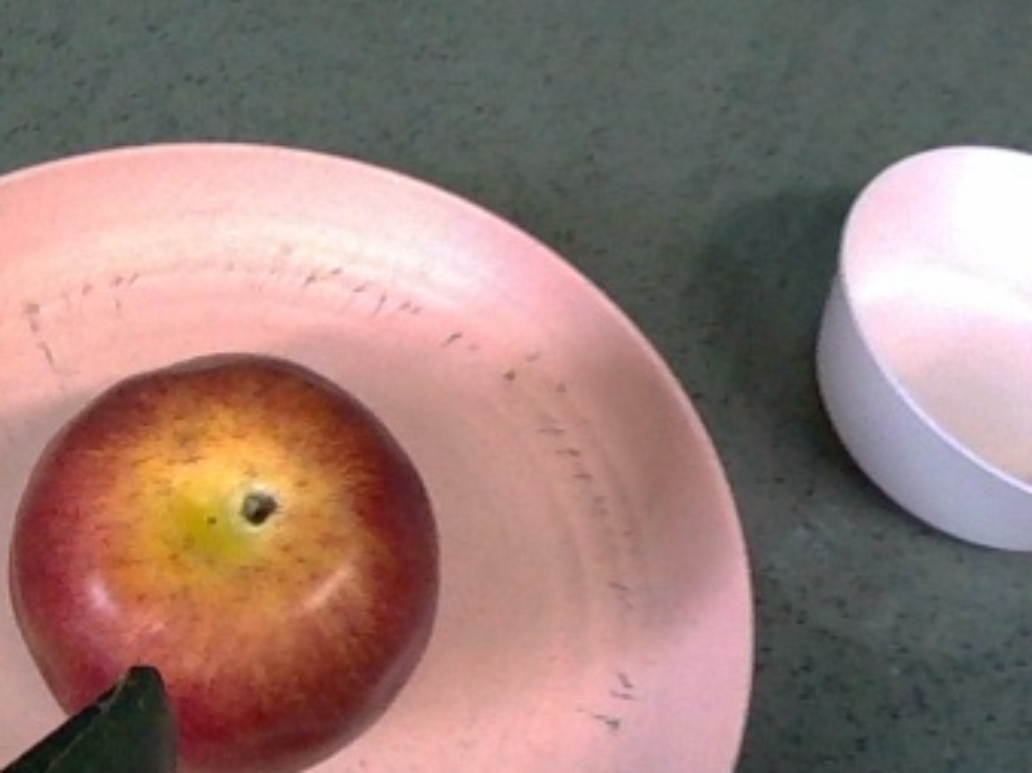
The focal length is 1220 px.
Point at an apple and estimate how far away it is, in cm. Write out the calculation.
Position in the image: (223, 531)
Edge pixels: (40, 455), (413, 667)
Span in the image = √((413 - 40)² + (667 - 455)²) = 429 px
Real span ≈ 7.4 cm
Distance from the camera = focal length × real span / span in the image = 1220 × 7.4 / 429 = 21.0 cm
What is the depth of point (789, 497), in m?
0.319
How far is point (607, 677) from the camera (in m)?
0.275
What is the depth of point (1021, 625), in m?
0.312
